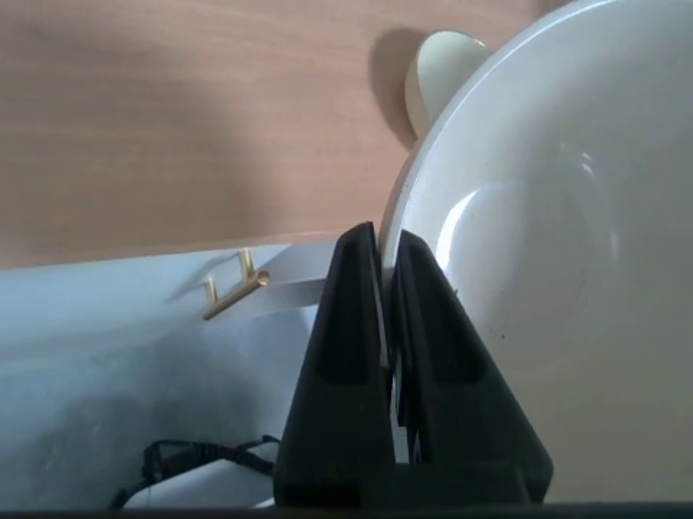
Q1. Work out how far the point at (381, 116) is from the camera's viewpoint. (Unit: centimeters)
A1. Approximately 33.5 cm.

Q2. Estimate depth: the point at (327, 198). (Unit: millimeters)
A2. About 281 mm from the camera.

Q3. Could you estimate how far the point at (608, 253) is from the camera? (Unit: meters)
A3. Looks like 0.175 m.

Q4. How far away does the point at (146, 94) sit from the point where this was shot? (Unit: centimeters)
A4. It's roughly 23.8 cm from the lens.

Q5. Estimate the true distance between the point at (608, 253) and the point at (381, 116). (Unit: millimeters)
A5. They're about 203 mm apart.

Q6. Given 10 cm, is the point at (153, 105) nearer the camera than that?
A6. no

